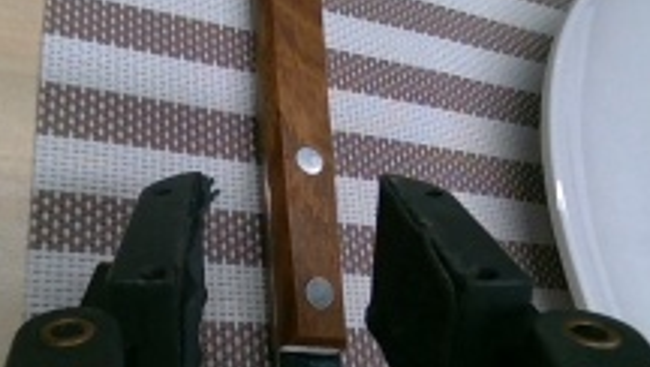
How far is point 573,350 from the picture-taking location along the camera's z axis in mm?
69

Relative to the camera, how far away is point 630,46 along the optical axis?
20.5 centimetres

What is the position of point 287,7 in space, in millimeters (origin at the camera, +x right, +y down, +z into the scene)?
(-8, -37, 139)

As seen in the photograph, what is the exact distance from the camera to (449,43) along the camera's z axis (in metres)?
0.183

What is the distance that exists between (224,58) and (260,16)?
12mm

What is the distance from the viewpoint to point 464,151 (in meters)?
0.169

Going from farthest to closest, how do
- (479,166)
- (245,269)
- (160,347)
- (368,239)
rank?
(479,166) > (368,239) > (245,269) > (160,347)

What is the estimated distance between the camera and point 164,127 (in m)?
0.130

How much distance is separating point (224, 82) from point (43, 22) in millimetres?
39

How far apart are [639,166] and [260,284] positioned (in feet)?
0.397

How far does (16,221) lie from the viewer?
109mm

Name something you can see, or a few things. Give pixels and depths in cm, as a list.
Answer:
- knife (299, 191): 11.2 cm

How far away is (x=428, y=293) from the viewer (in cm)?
8.2

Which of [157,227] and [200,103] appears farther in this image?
[200,103]

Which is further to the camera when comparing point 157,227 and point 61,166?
point 61,166

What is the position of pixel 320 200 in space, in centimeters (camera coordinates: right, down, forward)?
(-0.1, 0.3, 11.3)

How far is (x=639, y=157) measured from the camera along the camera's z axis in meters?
0.193

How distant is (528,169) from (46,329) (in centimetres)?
13.9
